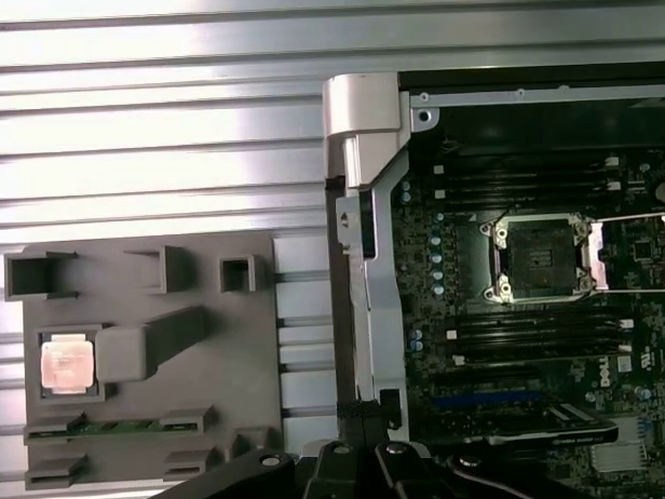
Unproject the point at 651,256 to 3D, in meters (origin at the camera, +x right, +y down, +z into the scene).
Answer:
(0.278, 0.006, 0.368)

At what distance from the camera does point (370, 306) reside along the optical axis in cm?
21.3

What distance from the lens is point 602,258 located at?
0.365 m

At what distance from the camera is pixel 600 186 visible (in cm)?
36.0

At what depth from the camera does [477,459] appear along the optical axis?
10.7cm

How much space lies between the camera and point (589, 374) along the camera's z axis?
363mm

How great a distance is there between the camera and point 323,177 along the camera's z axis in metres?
0.384

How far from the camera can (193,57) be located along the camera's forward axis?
15.19 inches

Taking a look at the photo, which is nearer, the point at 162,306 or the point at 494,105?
the point at 494,105

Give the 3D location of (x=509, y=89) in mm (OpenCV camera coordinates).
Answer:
(90, -81, 216)

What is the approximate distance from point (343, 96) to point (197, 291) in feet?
0.755

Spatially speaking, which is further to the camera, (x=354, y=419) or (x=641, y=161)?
(x=641, y=161)

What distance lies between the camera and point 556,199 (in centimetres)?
36.5

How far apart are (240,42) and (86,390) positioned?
1.085 feet

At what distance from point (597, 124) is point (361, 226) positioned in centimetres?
18.2

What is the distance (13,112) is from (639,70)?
1.557 ft

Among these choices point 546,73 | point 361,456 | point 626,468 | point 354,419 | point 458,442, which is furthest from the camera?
point 626,468

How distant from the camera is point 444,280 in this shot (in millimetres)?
362

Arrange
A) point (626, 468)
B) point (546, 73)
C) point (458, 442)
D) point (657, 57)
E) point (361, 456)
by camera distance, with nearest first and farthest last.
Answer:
point (361, 456) < point (546, 73) < point (458, 442) < point (626, 468) < point (657, 57)

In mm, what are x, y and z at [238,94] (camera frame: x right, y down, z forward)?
(-85, -139, 385)

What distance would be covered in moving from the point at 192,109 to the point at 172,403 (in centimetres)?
26.0

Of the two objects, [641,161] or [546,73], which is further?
[641,161]

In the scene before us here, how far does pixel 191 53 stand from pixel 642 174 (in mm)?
414
